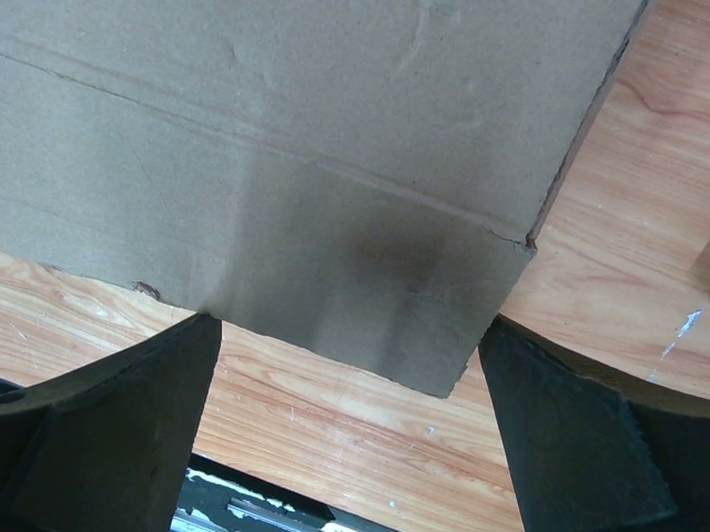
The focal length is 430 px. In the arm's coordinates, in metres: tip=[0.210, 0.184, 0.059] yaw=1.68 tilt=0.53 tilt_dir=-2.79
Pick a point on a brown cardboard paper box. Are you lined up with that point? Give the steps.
Brown cardboard paper box: pixel (326, 176)
Spot straight below the gripper: (333, 320)
Gap right in the image ≈ 0.002 m
Gap up in the image ≈ 0.052 m
Image right, in the arm's axes = (cos(yaw), sin(yaw)) = (cos(1.68), sin(1.68)) = (-0.109, 0.994)
Image up, in the arm's axes = (-sin(yaw), cos(yaw)) = (-0.994, -0.109)
Move = gap right × image right + gap up × image up = 0.002 × (-0.109, 0.994) + 0.052 × (-0.994, -0.109) = (-0.052, -0.004) m
New position = tip + move = (0.210, 0.184) + (-0.052, -0.004) = (0.158, 0.180) m
Length of the move = √((-0.052)² + (-0.004)²) = 0.052 m
Lined up (within 0.02 m)? 0.052 ≥ 0.02, so no
